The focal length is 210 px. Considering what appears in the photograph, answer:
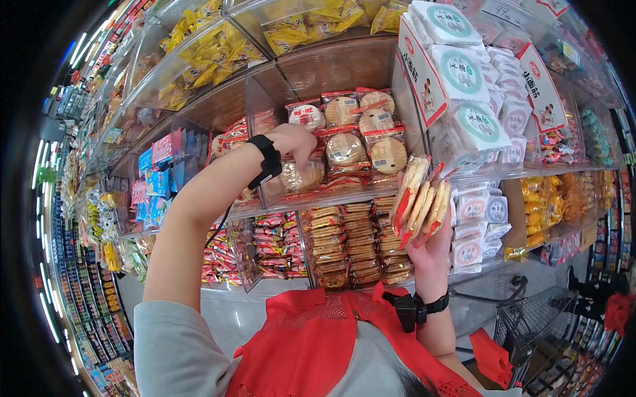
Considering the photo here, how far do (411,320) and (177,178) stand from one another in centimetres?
57.2

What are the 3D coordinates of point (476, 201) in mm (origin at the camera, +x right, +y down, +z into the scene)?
(319, -26, 388)

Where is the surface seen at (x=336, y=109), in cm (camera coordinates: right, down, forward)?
(-0.2, -24.0, 43.1)

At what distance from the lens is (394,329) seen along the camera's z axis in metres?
0.277

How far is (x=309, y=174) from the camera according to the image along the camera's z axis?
0.423 metres

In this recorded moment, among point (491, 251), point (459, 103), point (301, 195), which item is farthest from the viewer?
point (491, 251)

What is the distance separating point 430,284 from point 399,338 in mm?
94

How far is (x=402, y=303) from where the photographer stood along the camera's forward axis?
10.78 inches

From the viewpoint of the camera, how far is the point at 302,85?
0.449 metres

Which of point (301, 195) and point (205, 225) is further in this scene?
point (301, 195)

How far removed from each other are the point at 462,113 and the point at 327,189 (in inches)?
11.88

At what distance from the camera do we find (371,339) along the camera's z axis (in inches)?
10.10

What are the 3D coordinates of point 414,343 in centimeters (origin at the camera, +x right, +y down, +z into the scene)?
(11.5, 19.5, 24.2)

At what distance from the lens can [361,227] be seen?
56.7 cm

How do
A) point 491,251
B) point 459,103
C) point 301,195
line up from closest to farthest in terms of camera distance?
1. point 459,103
2. point 301,195
3. point 491,251

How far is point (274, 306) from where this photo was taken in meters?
0.441

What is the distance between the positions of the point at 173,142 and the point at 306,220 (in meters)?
0.438

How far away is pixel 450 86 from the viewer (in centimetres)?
19.7

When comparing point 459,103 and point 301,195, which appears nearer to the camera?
point 459,103

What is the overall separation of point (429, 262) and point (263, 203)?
0.976 feet

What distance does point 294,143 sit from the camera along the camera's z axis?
312mm

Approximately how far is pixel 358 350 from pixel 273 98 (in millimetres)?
523

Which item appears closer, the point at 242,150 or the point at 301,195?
the point at 242,150
